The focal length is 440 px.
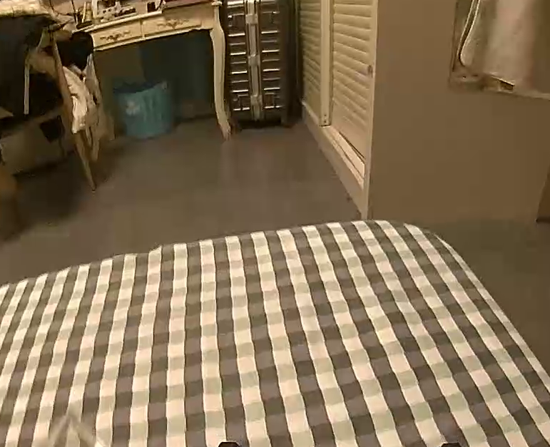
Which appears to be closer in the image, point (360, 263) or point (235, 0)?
point (360, 263)

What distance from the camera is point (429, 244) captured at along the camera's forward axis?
11.68 inches

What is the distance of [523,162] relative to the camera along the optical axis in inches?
47.29

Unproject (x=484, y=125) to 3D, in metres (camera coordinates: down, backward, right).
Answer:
(-0.309, -1.133, 0.572)

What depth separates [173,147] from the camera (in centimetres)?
214.7

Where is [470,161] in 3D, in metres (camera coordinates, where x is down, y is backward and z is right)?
(-0.205, -1.193, 0.555)

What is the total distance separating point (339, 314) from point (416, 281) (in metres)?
0.058

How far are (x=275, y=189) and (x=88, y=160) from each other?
872 millimetres

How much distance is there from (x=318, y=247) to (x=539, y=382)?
16.7cm

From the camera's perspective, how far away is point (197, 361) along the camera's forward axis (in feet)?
0.715

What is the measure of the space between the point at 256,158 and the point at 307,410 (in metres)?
1.759

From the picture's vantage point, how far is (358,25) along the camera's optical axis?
4.197 feet

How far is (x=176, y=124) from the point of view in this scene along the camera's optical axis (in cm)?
249.1

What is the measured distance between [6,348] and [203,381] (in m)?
0.145

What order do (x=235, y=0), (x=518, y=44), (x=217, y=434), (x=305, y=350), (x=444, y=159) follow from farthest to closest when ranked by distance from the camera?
(x=235, y=0)
(x=444, y=159)
(x=518, y=44)
(x=305, y=350)
(x=217, y=434)

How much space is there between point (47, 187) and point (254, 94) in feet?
3.579

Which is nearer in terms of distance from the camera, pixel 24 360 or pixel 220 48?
pixel 24 360

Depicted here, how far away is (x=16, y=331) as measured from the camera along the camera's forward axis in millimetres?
253

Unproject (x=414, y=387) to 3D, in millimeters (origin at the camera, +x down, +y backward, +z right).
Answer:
(76, -190, 66)

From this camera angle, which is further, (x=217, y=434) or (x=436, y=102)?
(x=436, y=102)

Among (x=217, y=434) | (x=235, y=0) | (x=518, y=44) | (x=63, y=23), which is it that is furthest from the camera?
(x=235, y=0)

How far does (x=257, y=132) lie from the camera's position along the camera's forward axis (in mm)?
2207

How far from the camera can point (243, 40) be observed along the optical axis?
2002 mm
